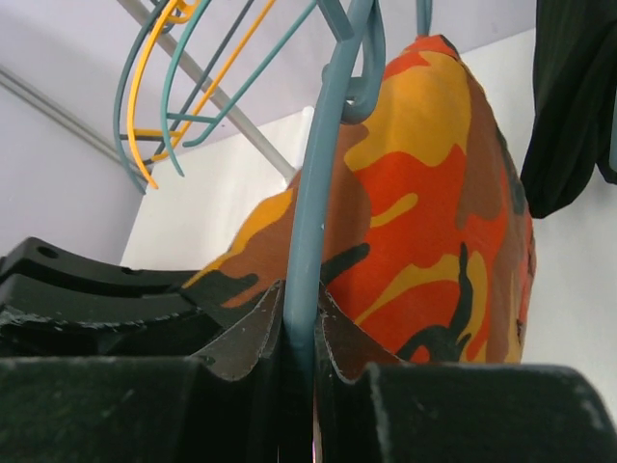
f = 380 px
**Question:** From where the camera is, is pixel 227,287 the more distant one compared to pixel 277,26? Yes or no?
**Answer:** no

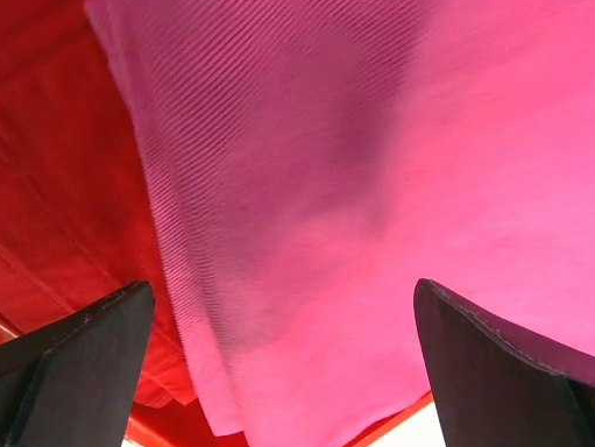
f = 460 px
**Question:** From where the camera is, is pixel 129,430 the more distant one compared to pixel 200,91? Yes or no?
**Answer:** yes

